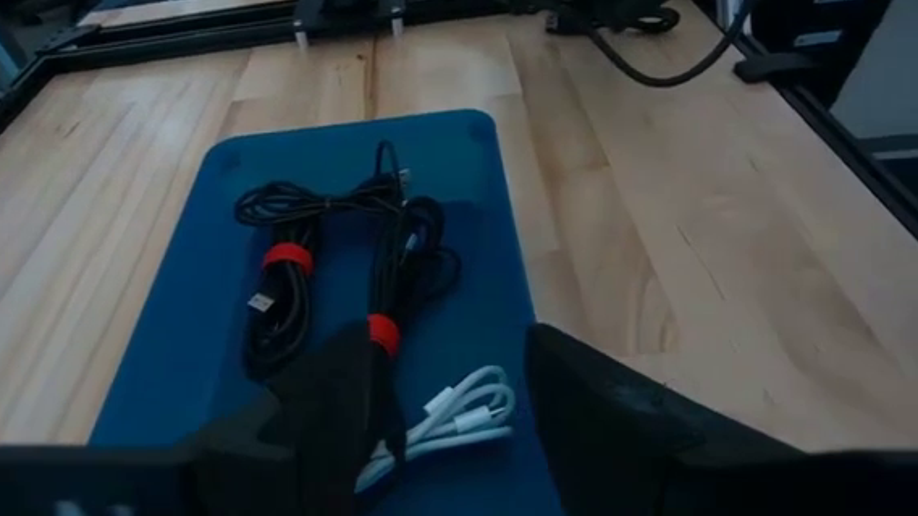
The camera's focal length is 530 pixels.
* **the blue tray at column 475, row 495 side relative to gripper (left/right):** right
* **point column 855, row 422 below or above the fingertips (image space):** below
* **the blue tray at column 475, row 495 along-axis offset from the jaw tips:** 3.5 inches
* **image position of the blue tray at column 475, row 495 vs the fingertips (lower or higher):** lower
